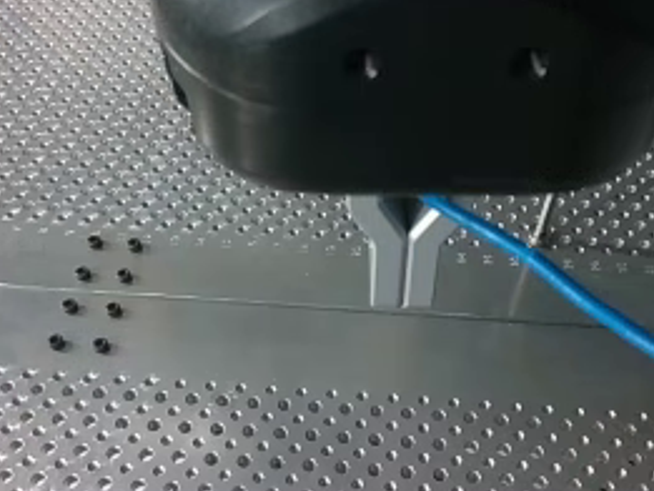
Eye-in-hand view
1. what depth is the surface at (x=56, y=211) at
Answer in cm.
It's about 60.3 cm away.
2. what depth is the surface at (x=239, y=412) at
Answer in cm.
It's about 48.9 cm away.
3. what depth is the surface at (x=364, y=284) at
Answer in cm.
It's about 55.7 cm away.
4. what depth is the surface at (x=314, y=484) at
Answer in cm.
It's about 45.6 cm away.
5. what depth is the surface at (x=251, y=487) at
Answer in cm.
It's about 45.6 cm away.
